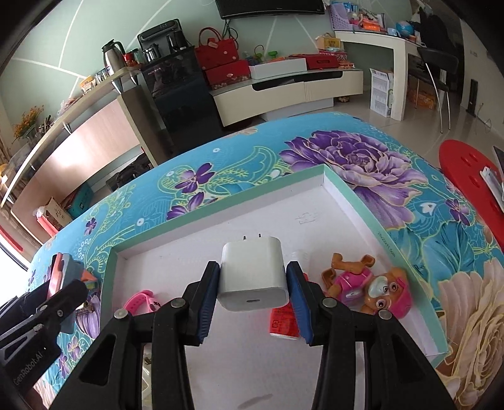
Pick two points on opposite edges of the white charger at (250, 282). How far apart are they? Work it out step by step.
Real span ≈ 4.7 cm
Edges: (245, 238), (254, 310)
Span in pixels = √((254 − 245)² + (310 − 238)²) = 73 px
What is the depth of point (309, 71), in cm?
108.1
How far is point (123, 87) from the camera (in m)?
0.962
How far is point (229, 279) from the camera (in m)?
0.105
